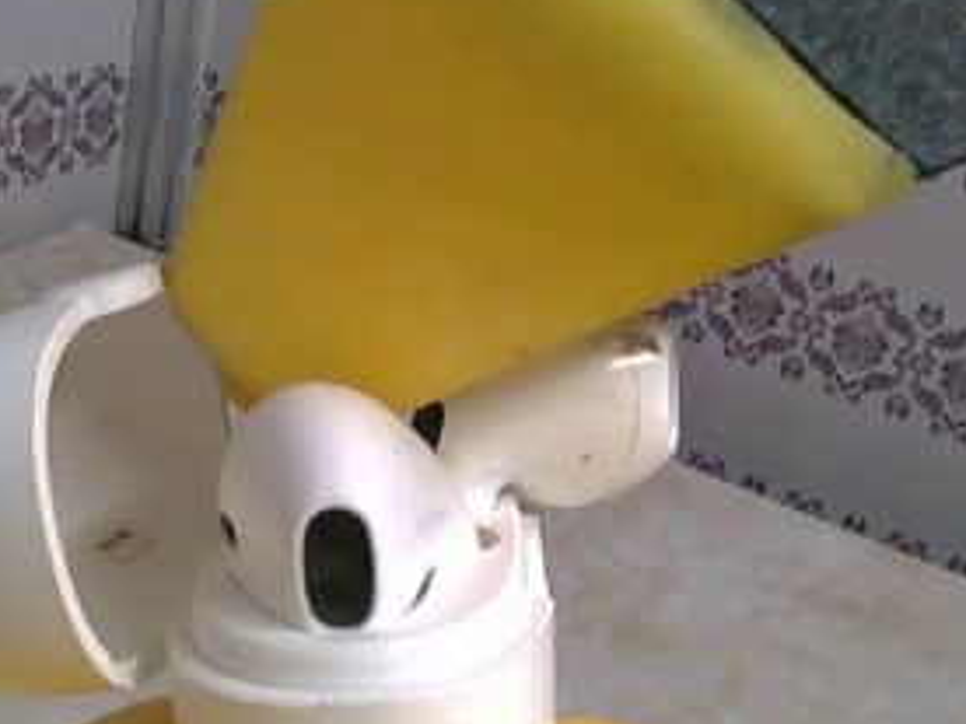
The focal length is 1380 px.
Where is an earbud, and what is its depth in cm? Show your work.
Position in the image: (344, 522)
Edges: (243, 418), (421, 610)
Span in pixels = √((421 − 243)² + (610 − 418)²) = 262 px
Actual span ≈ 1.4 cm
Distance = focal length × actual span ÷ span in pixels = 1380 × 1.4 ÷ 262 = 7.4 cm
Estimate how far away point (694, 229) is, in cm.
6.8
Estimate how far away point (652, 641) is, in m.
0.594
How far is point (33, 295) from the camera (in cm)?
80.5
